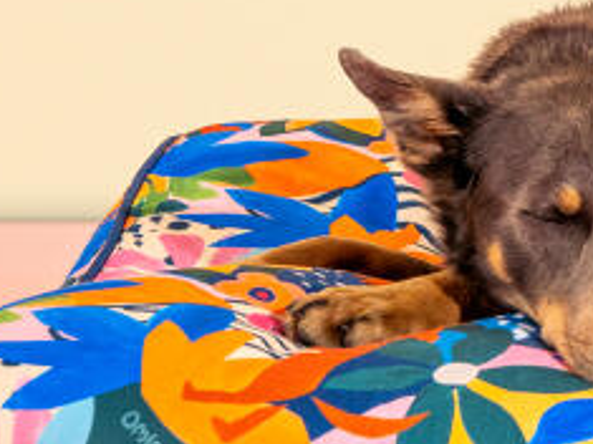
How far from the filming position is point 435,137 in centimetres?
369

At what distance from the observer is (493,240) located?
11.6 feet

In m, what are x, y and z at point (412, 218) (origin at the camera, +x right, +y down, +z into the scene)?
(0.24, -0.01, 4.90)

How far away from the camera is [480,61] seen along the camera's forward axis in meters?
4.09

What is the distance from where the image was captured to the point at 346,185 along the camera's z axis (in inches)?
198

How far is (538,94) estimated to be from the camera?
363 cm

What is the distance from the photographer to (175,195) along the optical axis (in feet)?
16.1

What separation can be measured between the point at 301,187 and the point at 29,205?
2861 millimetres

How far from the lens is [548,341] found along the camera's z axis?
10.9ft

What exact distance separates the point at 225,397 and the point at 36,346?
29cm

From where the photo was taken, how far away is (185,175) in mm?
5072

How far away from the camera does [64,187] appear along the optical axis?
7.71 m

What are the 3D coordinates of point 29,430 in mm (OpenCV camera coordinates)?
(-340, 270, 3149)

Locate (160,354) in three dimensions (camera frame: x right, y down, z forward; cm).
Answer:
(-18, 18, 325)
